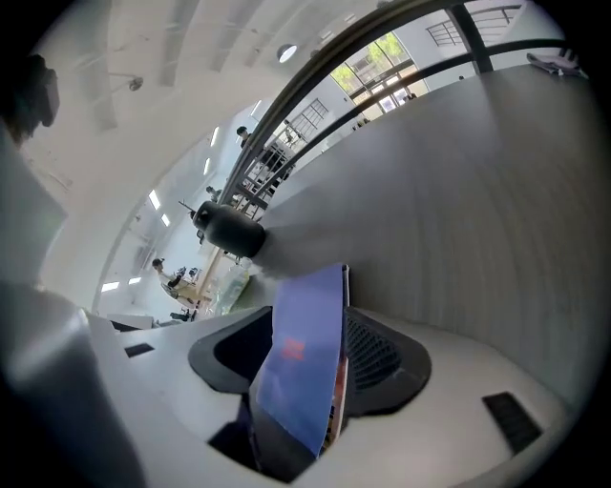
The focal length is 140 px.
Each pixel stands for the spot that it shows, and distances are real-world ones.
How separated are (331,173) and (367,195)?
0.176 m

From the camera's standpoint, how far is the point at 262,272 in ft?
1.218

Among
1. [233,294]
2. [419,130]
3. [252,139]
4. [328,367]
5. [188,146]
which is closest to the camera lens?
[328,367]

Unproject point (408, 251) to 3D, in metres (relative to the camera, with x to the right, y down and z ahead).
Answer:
(0.109, 0.012, 0.137)

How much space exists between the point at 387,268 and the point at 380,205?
0.099 meters

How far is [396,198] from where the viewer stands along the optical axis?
7.09 inches

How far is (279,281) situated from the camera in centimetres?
29.2

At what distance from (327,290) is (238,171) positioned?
0.949 meters

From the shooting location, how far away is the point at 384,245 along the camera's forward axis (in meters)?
0.163

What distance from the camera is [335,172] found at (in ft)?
1.160

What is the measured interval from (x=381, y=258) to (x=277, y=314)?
18.8cm

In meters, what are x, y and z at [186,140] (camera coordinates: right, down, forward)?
(-2.200, -1.824, 1.854)

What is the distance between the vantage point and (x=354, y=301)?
15.5 cm

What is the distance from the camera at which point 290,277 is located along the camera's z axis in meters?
0.269

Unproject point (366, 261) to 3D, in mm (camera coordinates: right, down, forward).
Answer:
(73, 27, 171)

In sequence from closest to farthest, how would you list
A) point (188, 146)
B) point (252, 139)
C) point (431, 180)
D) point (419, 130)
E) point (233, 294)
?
point (431, 180) → point (419, 130) → point (233, 294) → point (252, 139) → point (188, 146)

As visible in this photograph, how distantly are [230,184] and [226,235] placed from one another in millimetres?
766

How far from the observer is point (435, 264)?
0.110 m

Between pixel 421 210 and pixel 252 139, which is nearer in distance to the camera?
pixel 421 210

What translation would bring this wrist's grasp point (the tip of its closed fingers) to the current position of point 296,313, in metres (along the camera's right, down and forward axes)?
(-0.009, 0.056, 0.095)

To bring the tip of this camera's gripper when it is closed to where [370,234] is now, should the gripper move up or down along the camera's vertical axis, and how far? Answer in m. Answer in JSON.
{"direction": "up", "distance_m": 0.060}

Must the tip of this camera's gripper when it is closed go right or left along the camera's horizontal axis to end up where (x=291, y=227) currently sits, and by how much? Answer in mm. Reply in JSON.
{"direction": "left", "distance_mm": 34}

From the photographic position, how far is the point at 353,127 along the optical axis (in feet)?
18.064

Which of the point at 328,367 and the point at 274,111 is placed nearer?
the point at 328,367

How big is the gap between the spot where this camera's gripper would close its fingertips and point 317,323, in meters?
0.083

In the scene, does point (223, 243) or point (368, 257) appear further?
point (223, 243)

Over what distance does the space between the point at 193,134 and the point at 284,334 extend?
3475mm
